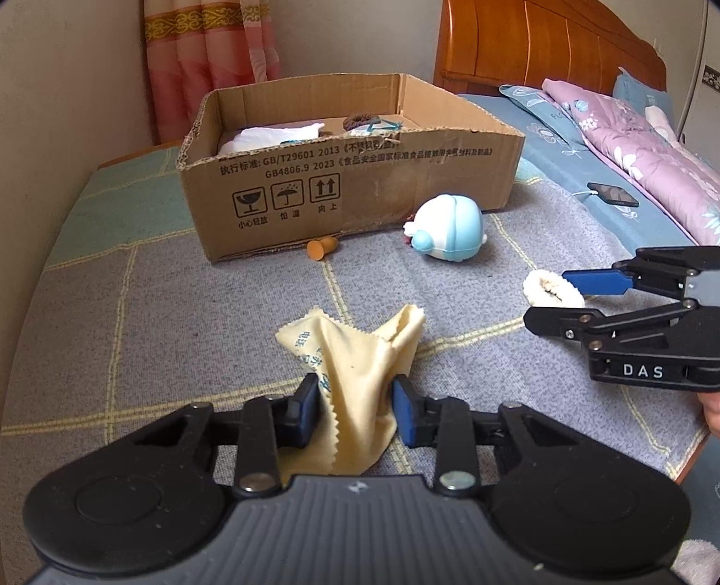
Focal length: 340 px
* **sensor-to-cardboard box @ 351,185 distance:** 8.7 in
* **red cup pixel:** red cup not found
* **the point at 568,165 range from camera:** 28.2 in
